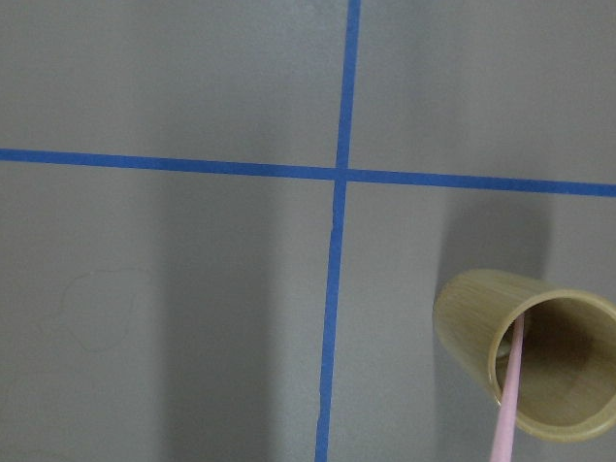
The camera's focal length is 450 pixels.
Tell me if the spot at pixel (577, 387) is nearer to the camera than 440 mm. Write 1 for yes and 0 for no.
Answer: 1
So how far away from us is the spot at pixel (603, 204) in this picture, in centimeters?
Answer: About 35.5 cm from the camera.
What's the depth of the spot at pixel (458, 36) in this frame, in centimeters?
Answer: The depth is 35.7 cm.
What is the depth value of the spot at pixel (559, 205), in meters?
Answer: It's about 0.357 m away.
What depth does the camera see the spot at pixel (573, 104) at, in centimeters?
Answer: 35.4 cm.
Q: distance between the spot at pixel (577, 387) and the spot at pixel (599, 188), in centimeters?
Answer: The distance is about 16.9 cm.
